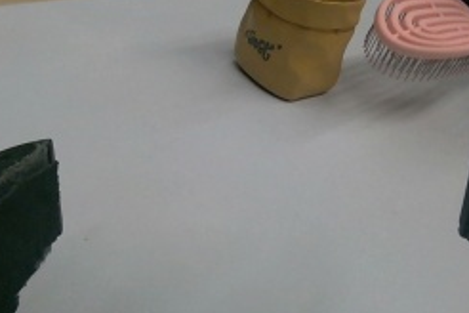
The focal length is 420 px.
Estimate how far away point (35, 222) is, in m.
0.076
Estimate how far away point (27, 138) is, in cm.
22.5
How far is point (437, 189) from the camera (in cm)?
25.8
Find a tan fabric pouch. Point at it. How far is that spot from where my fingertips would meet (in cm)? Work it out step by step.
Where the fingertips would meet: at (258, 155), depth ≈ 11.4 cm
Tan fabric pouch: at (302, 14), depth ≈ 26.8 cm
Ahead = object depth - fingertip depth = 26.8 - 11.4 = 15.4 cm
Right of the fingertips ≈ 4.2 cm
Down from the fingertips ≈ -8.1 cm
Distance = √(ahead² + right² + down²) = √(15.4² + 4.2² + (-8.1)²) = 17.9 cm
